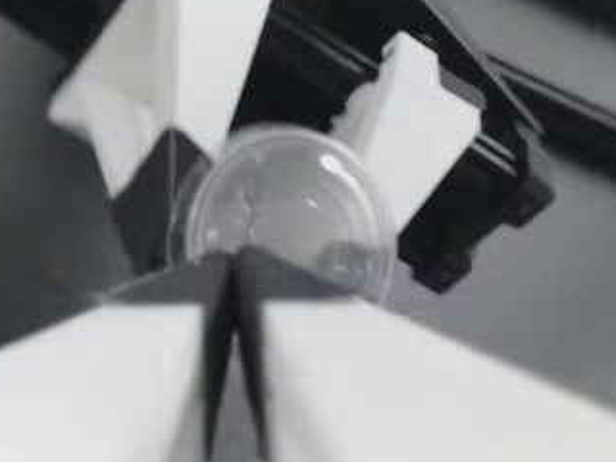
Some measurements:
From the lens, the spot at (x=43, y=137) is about 18.0 inches away.
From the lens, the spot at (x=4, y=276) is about 16.0 inches away.
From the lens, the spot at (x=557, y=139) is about 25.0 inches away.
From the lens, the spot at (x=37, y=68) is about 19.0 inches away.
